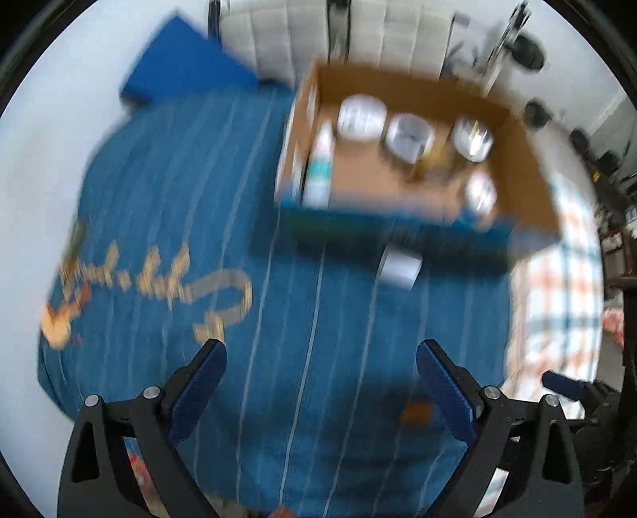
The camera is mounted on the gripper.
The spot at pixel (363, 315) — depth in cm? Just the number.

27.3

The spot at pixel (428, 309) — depth in cm? Just the number.

27.2

The spot at pixel (386, 391) — depth in cm? Just the number.

25.4

The spot at pixel (167, 187) — depth in cm? Just the number.

30.7

The spot at pixel (183, 346) — depth in cm? Just the number.

26.9

The spot at pixel (303, 254) — depth in cm? Just the number.

29.0

